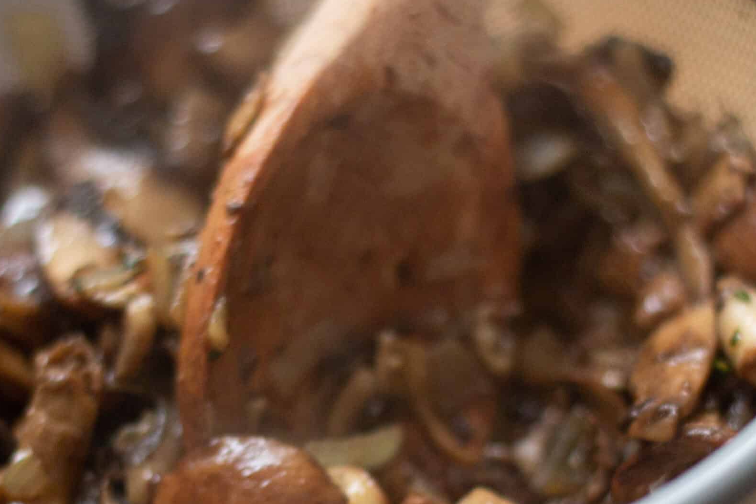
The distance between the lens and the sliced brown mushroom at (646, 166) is 21cm.
